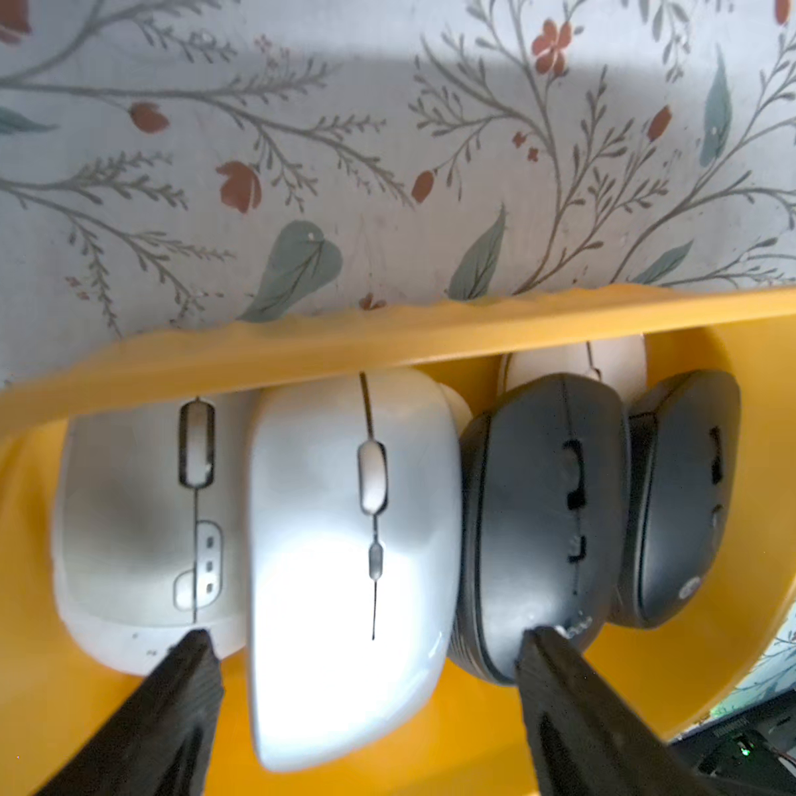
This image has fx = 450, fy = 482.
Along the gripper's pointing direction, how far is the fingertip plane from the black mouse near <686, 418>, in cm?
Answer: 5.3
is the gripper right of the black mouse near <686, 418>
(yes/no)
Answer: No.
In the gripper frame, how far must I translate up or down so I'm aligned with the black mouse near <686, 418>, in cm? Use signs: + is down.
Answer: -2.3
